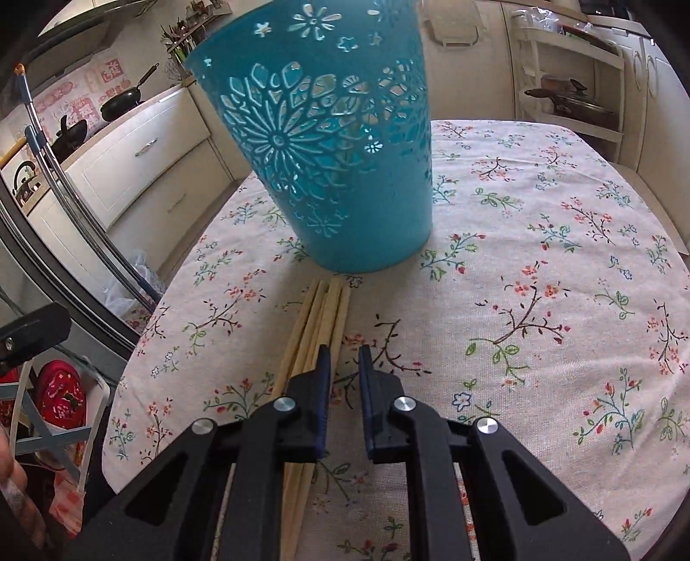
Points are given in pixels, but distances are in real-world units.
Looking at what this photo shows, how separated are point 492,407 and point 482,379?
0.015 m

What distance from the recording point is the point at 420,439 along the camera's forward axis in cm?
6.2

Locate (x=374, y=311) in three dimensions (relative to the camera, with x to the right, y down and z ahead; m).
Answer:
(0.017, 0.013, 0.150)

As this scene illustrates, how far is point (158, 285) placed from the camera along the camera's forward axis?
2.505ft

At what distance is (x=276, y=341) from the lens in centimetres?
15.4

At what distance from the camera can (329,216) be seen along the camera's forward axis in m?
0.135

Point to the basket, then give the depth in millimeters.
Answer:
(327,143), 99 millimeters

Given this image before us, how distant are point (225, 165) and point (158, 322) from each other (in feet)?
4.676

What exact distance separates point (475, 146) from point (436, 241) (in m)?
0.172

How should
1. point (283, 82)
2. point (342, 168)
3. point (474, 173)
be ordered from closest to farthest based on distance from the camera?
point (283, 82)
point (342, 168)
point (474, 173)

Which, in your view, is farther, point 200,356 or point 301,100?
point 200,356

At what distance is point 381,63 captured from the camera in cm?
7.6

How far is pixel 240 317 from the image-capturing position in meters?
0.174

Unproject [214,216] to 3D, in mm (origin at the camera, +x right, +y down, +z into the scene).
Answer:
(-734, -406, 1314)

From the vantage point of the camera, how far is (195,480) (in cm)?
4.4

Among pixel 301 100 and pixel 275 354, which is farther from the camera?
pixel 275 354

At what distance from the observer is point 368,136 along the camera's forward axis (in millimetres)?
100

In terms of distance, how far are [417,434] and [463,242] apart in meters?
0.137
